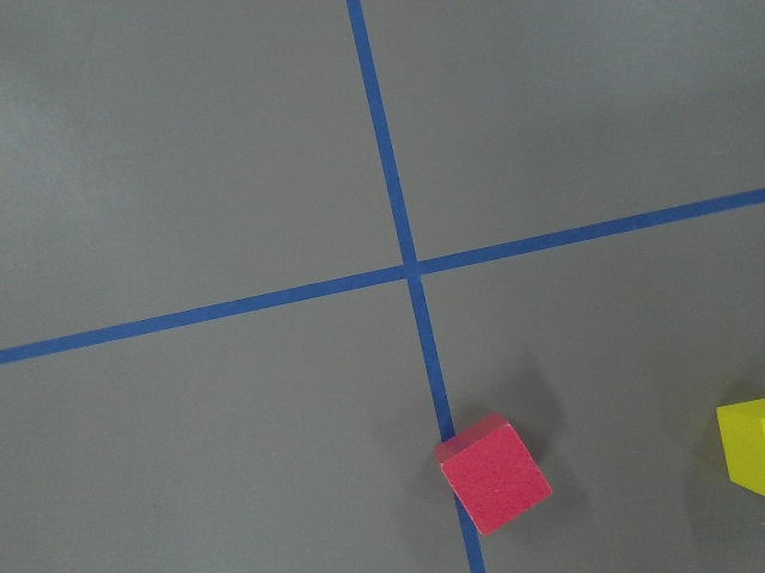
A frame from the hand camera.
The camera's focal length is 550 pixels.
Operator: Can you estimate how wide the red block actually is?
[A] 5.1 cm
[B] 2.6 cm
Robot: A
Operator: How far into the scene is the red block, counting from the camera?
[A] 52.8 cm
[B] 34.2 cm
Robot: B
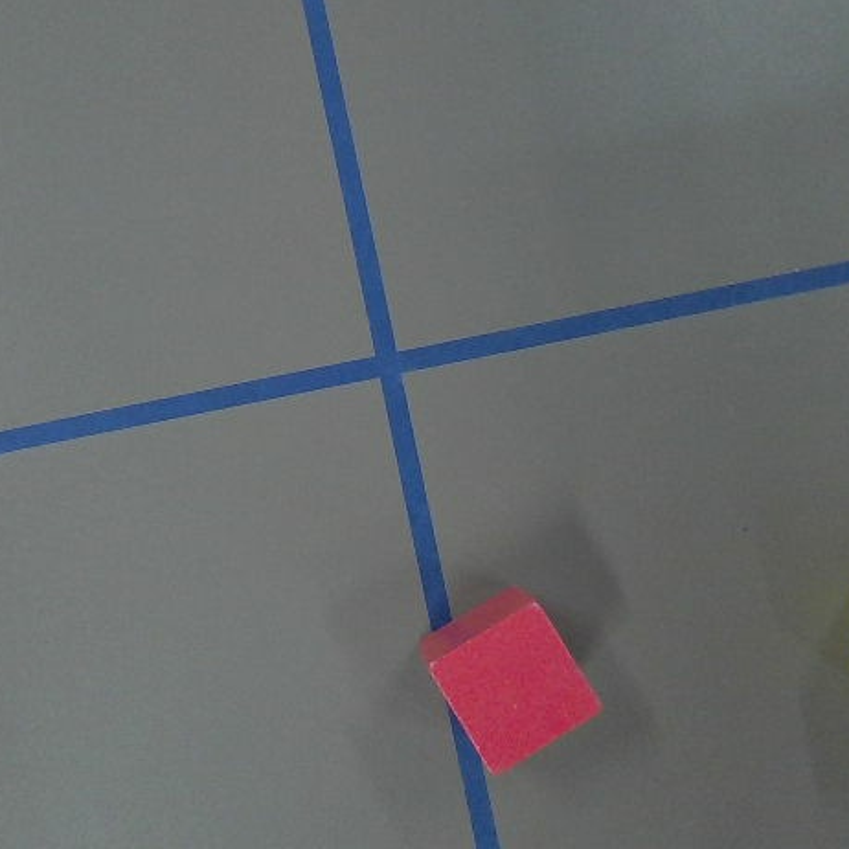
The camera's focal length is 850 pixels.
Operator: How far into the scene is the red block, counting from the camera?
[A] 68.0 cm
[B] 8.5 cm
[C] 34.0 cm
[D] 17.0 cm
Robot: C
